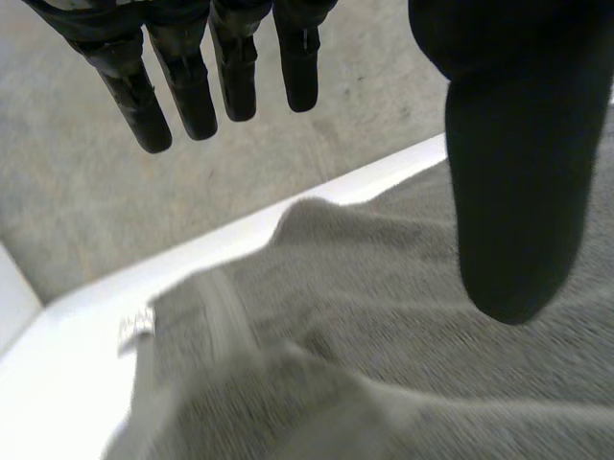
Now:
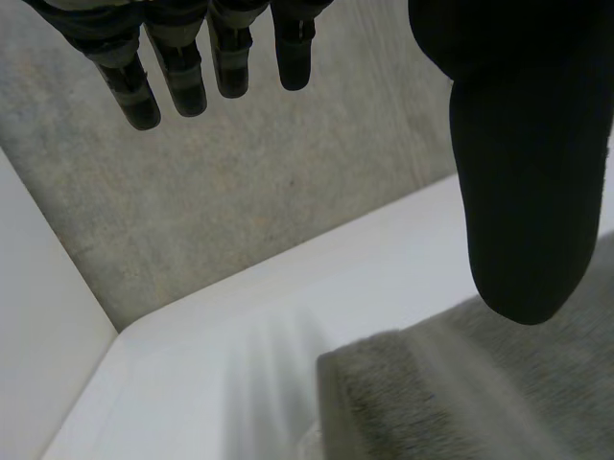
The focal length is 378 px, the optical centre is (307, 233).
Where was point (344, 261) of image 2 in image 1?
[250, 236]
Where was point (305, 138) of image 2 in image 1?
[223, 134]
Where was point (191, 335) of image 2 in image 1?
[112, 299]
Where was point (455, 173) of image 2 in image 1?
[354, 170]
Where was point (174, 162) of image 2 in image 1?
[101, 150]
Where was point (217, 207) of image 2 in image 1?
[142, 193]
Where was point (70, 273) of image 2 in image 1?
out of view
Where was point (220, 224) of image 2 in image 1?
[145, 208]
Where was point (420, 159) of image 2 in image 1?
[324, 157]
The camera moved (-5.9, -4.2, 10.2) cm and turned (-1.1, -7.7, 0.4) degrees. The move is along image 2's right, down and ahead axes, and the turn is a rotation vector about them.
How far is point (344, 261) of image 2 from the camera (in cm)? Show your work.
Match in image 1: (250, 236)
Lens distortion: small
With the camera's turn undone = (250, 236) rotated by (1.1, 7.7, -0.4) degrees = (301, 229)
Shift in x = 301 - 344 = -43 px
Pixels from centre = 301 - 307 = -6 px
Depth = (focal length * move right - pixels from centre * move ahead) / shift = (378 * (-5.9) - (-6) * 10.2) / (-43) = (-2230.2 - (-61.2)) / (-43) = -2169 / (-43) = 50.4 cm
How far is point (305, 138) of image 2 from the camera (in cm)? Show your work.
Match in image 1: (223, 134)
Lens distortion: small
With the camera's turn undone = (223, 134) rotated by (1.1, 7.7, -0.4) degrees = (274, 129)
Shift in x = 274 - 305 = -31 px
Pixels from centre = 274 - 307 = -33 px
Depth = (focal length * move right - pixels from centre * move ahead) / shift = (378 * (-5.9) - (-33) * 10.2) / (-31) = (-2230.2 - (-336.6)) / (-31) = -1893.6 / (-31) = 61.1 cm
